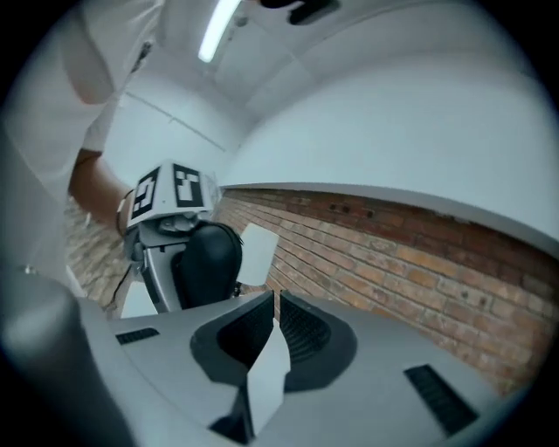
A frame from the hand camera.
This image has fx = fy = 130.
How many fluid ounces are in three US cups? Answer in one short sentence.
Three US cups hold 24 fluid ounces.

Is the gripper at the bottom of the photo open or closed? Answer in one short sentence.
The gripper looks closed.

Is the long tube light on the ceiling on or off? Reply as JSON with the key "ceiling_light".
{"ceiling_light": "on"}

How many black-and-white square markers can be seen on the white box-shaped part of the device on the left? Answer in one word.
Two

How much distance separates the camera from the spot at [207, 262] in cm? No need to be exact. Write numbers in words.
Twelve centimetres.

